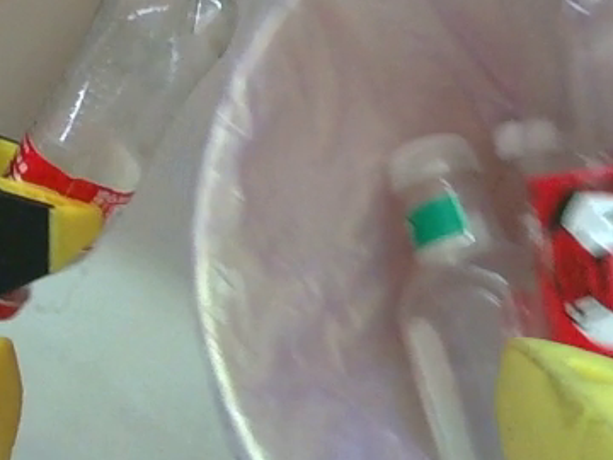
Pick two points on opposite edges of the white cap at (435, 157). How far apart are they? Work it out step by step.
Actual size ≈ 4.0 cm
Opposite edges: (389, 171), (471, 148)
Size in the image = √((471 - 389)² + (171 - 148)²) = 85 px
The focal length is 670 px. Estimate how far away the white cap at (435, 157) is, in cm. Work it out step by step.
Depth = focal length · actual size / size in the image = 670 · 4.0 / 85 = 31.5 cm
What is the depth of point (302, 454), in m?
0.178
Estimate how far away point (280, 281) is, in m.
0.242
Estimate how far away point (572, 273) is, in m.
0.208
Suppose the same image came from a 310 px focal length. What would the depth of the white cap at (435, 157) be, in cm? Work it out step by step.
Depth = focal length · actual size / size in the image = 310 · 4.0 / 85 = 14.6 cm
